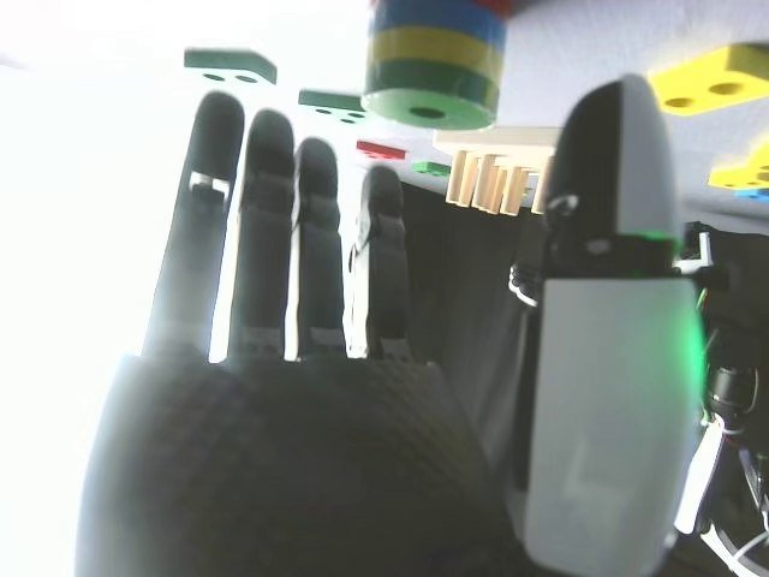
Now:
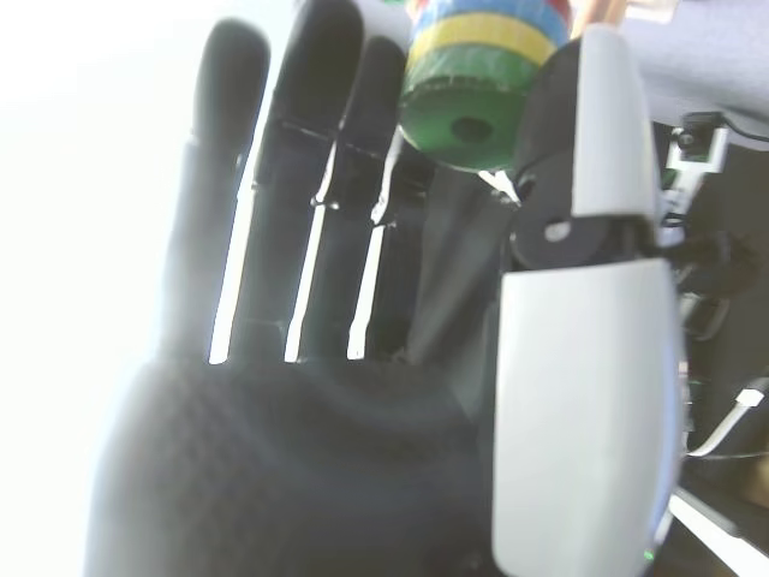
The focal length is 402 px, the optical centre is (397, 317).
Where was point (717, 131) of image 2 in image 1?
[701, 235]
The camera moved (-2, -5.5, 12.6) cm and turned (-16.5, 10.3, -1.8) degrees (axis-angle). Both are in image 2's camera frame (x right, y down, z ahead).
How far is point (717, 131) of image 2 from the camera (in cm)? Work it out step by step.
Match in image 1: (701, 235)
Lens distortion: too large to triangulate
Depth by eye ≈ 40.7 cm
